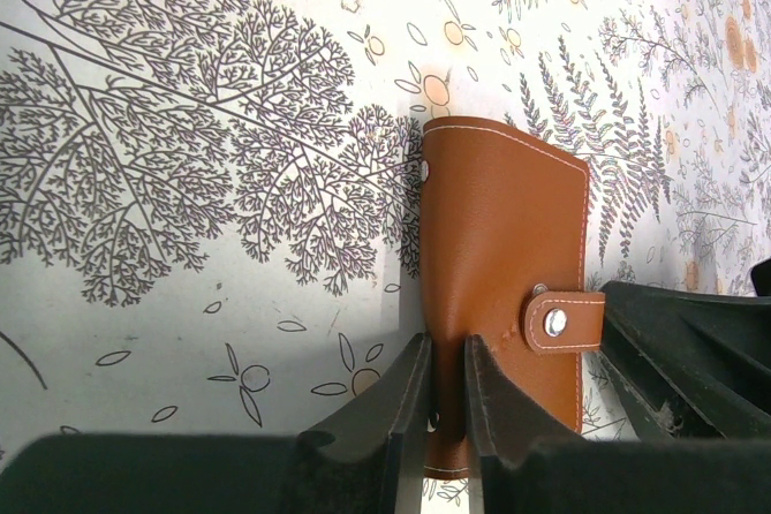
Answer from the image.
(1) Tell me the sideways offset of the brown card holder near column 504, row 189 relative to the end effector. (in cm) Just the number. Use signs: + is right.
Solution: 1.8
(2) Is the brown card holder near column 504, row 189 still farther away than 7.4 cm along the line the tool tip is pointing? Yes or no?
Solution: no
